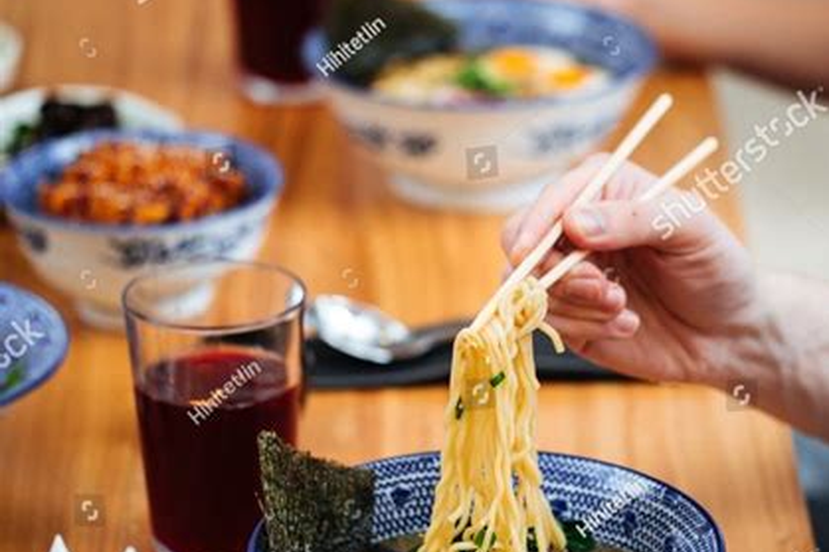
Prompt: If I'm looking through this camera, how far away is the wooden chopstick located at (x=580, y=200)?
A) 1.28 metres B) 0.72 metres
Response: A)

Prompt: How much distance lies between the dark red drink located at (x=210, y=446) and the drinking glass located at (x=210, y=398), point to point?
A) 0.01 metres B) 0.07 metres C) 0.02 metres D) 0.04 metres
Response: C)

